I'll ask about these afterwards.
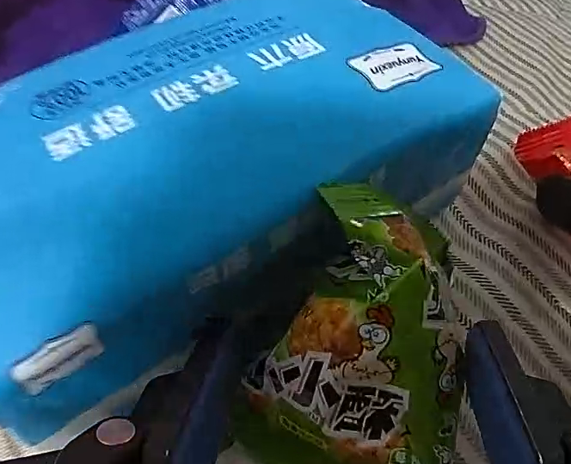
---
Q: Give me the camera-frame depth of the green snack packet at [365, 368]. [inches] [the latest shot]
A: 4.0 inches
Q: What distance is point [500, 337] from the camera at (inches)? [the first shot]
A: 4.0 inches
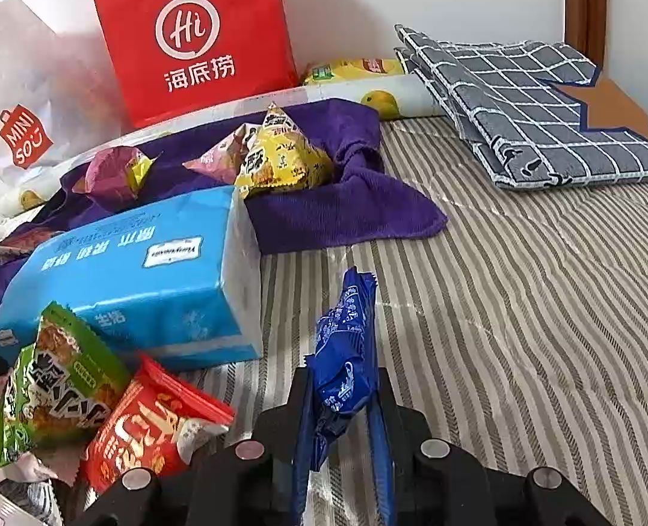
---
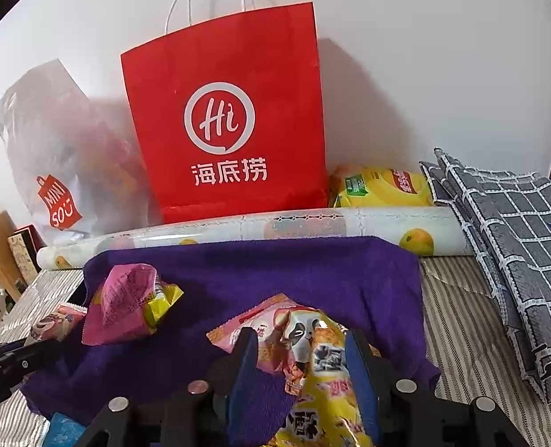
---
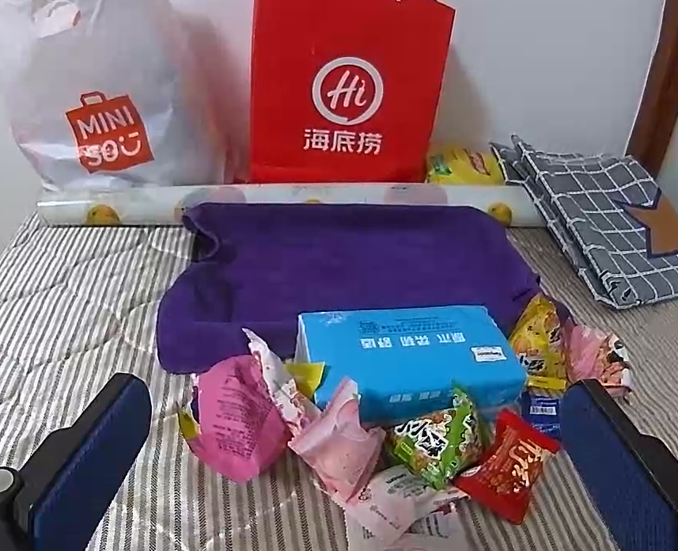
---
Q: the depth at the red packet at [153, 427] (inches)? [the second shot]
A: 4.8 inches
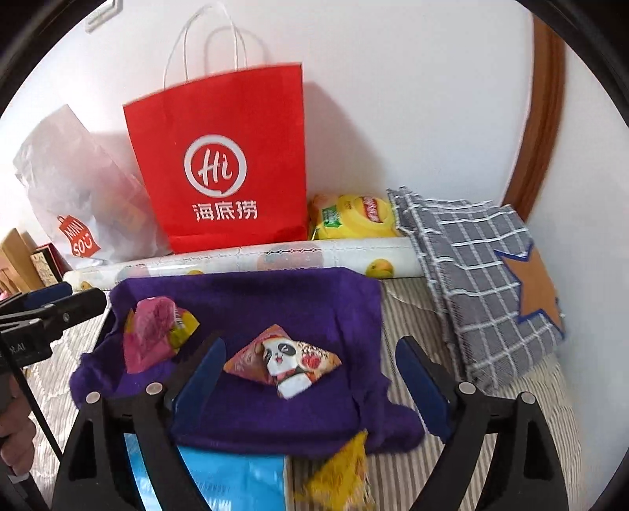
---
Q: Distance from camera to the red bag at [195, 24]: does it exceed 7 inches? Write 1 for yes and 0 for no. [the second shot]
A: 1
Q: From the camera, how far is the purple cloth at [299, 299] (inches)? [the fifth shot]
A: 11.7 inches
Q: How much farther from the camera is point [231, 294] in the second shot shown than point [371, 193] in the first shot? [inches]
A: 1.2 inches
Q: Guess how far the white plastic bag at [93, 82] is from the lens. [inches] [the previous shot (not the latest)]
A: 17.5 inches
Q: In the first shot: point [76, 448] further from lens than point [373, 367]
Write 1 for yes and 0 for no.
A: 0
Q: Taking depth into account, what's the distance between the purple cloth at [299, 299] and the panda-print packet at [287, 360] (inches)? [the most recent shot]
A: 4.3 inches
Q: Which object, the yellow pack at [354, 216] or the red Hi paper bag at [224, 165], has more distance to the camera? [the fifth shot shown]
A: The yellow pack
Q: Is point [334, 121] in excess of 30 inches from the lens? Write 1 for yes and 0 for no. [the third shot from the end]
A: 0
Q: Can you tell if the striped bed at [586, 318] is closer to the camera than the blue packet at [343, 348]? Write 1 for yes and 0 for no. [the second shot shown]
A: 0
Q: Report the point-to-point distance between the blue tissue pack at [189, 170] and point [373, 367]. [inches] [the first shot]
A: 2.2 inches
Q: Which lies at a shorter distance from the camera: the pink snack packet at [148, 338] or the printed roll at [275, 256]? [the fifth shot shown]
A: The pink snack packet
